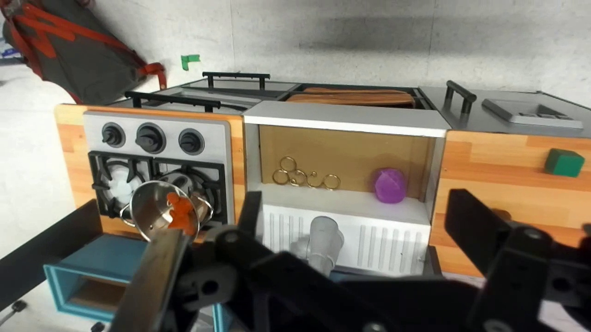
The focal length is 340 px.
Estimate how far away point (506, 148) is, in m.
0.460
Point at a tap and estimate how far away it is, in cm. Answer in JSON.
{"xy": [324, 240], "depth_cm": 55.8}
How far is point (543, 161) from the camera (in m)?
0.452
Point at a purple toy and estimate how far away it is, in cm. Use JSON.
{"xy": [390, 185], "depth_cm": 62.0}
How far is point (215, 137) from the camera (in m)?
0.589
